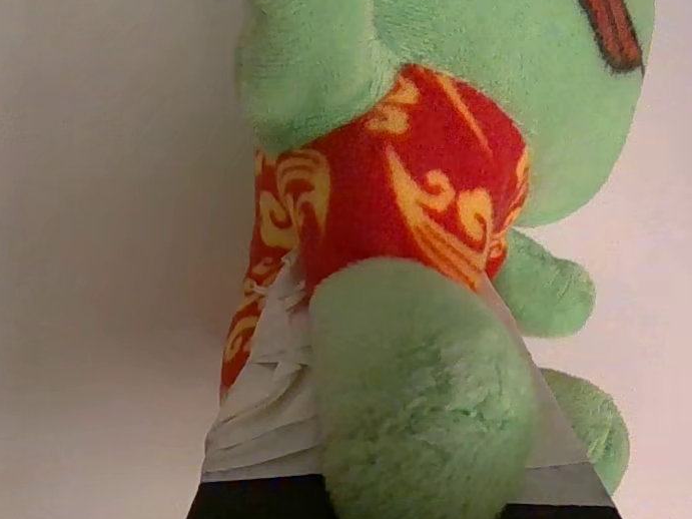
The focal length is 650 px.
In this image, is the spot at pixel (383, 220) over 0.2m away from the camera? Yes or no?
no

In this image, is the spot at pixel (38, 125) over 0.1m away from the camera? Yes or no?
yes

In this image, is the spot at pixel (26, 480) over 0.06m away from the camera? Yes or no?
yes

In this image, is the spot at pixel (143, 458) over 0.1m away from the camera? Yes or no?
yes

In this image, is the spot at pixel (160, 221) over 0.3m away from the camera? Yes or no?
no

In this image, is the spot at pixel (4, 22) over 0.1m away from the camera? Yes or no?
yes

